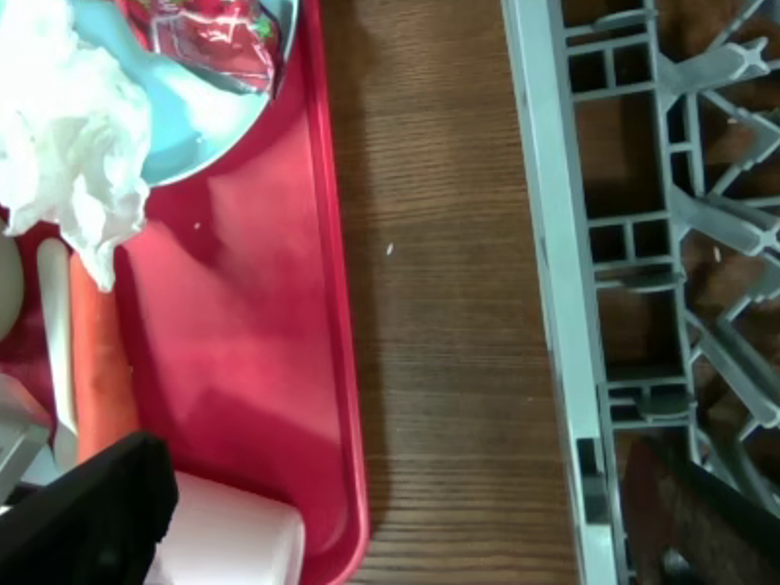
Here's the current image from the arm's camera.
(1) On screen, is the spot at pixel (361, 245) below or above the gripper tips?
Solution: above
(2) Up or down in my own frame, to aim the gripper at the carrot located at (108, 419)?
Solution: down
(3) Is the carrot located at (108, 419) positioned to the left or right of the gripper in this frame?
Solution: left
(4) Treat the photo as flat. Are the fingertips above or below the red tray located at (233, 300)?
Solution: below
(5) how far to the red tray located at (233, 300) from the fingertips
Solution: 24.6 cm
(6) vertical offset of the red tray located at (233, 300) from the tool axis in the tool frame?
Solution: down 9.7 cm
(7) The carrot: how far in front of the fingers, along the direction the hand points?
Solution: 18.4 cm
